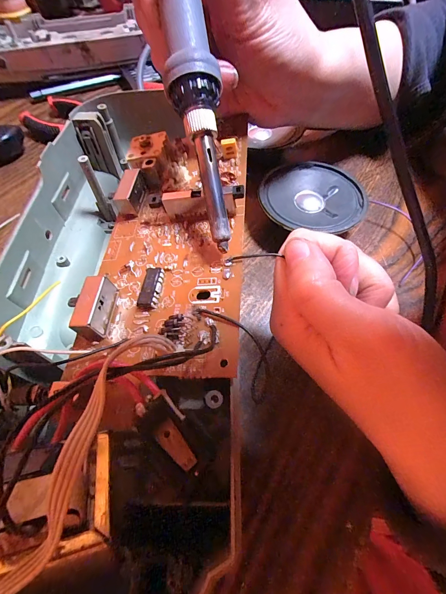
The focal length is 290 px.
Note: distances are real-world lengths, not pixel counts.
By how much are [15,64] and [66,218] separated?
0.23 meters

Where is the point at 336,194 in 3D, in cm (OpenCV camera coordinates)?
(8.3, -7.5, 21.4)

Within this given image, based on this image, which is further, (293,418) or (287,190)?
(287,190)

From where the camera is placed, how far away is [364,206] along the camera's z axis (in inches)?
7.94

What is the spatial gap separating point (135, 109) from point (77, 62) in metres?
0.16

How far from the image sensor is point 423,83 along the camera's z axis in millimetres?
219

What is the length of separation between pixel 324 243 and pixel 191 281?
5.8cm

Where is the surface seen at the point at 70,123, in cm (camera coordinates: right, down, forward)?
(-10.5, -12.0, 20.2)

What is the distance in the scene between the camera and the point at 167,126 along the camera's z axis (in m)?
0.25

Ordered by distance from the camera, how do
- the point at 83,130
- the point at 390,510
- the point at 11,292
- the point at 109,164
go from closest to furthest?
the point at 390,510, the point at 11,292, the point at 83,130, the point at 109,164

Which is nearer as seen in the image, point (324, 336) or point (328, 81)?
point (324, 336)

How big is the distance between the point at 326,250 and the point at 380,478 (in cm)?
10.8

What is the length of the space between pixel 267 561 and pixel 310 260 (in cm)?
12.4

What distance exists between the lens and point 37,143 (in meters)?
0.28

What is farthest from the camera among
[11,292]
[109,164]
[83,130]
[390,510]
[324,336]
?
[109,164]

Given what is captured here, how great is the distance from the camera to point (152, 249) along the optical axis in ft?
0.46

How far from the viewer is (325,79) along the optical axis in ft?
0.55

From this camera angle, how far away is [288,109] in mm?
175

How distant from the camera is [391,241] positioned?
21.4cm

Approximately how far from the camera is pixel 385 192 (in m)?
0.24

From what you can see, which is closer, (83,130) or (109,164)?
(83,130)

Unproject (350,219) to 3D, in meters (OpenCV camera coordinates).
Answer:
(0.085, -0.052, 0.195)
